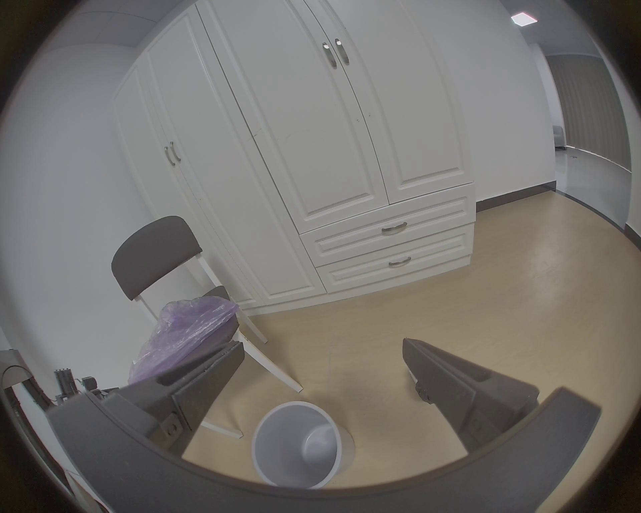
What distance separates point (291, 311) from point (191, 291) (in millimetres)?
740

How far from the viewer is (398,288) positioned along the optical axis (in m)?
0.860

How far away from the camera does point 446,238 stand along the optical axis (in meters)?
0.690

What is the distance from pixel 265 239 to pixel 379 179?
0.551 m

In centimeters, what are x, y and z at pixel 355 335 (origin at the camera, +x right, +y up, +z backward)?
(15.6, -35.3, -73.5)

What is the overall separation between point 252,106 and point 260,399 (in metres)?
1.172

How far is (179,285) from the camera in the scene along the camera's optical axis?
0.953m

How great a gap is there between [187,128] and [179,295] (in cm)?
100.5

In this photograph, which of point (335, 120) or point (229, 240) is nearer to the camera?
point (335, 120)

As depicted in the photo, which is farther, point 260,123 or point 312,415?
point 260,123

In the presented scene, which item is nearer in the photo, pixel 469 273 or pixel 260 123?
pixel 260 123

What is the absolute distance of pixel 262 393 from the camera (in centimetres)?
61.8

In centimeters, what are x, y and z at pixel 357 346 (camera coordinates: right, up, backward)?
(15.7, -38.0, -68.0)

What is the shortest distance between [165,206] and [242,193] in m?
0.512

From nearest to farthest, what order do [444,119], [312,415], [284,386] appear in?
1. [312,415]
2. [444,119]
3. [284,386]

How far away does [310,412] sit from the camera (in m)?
0.352

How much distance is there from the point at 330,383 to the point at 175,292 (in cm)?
109.7

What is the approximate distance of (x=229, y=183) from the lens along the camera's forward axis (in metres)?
0.651

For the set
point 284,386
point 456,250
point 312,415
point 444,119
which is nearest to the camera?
point 312,415

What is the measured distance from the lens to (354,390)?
0.525 m

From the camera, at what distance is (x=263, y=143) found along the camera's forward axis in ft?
1.843

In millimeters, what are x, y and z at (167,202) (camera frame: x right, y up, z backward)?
(-810, 286, -705)

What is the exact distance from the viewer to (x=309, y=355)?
0.725 meters
